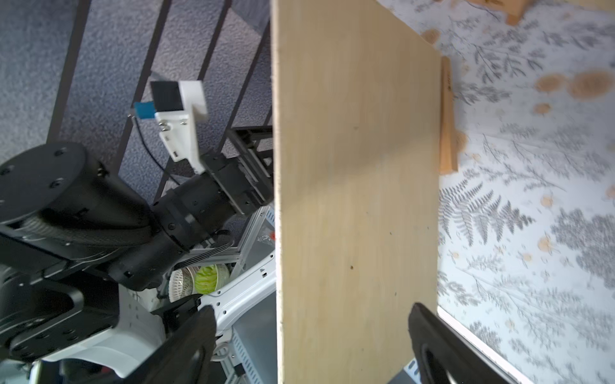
(1) What's the hand-relative offset to the board at x=357, y=91?
Solution: Right 48 mm; up 77 mm; forward 188 mm
